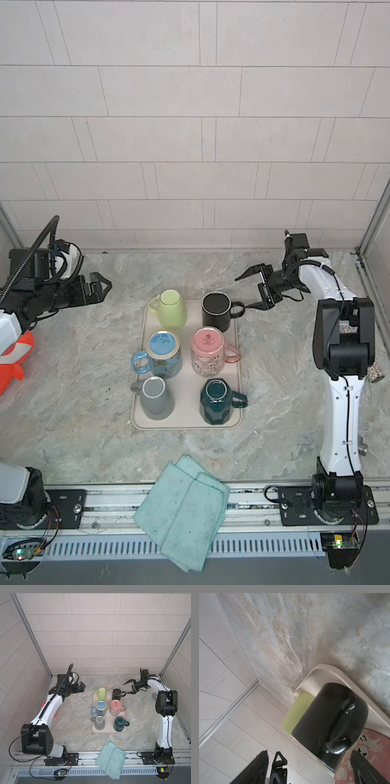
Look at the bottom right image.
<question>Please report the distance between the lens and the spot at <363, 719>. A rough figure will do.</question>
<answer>106 millimeters</answer>
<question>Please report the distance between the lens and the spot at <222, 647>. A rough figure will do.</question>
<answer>362 millimeters</answer>
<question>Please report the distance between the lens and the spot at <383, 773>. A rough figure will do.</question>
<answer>154 millimeters</answer>
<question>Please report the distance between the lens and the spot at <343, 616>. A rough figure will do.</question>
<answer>93 millimeters</answer>
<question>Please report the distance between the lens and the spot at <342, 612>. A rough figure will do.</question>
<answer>92 millimeters</answer>
